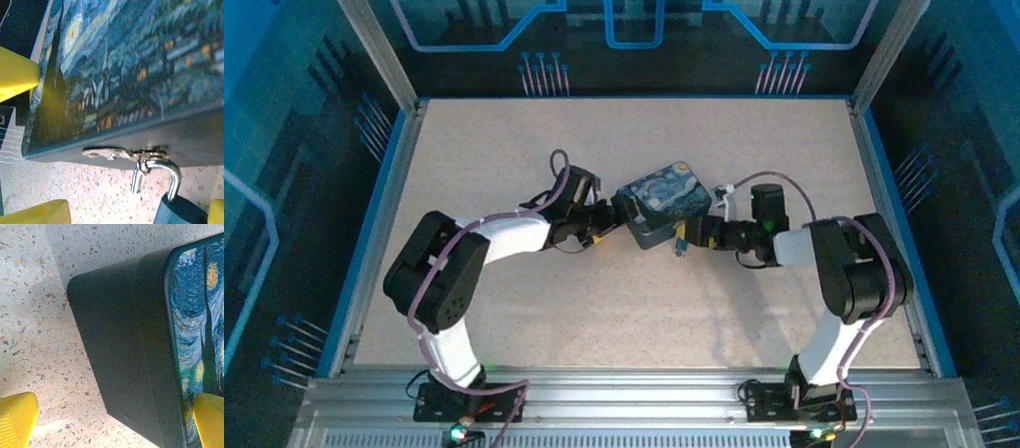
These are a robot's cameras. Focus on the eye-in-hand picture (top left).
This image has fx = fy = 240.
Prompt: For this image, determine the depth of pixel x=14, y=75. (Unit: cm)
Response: 15.1 centimeters

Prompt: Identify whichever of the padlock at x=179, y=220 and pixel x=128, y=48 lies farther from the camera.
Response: the padlock at x=179, y=220

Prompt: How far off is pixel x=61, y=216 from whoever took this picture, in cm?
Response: 8.7 centimeters

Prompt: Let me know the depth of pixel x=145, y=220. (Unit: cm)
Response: 14.7 centimeters

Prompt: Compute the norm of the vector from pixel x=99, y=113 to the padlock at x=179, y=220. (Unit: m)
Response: 0.062 meters

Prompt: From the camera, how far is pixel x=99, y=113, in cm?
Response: 7.6 centimeters

